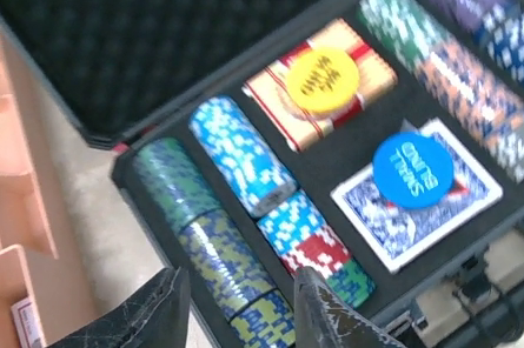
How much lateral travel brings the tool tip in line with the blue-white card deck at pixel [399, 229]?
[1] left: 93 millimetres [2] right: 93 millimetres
[2]
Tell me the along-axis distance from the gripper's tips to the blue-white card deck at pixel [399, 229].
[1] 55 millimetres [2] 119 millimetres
[2]
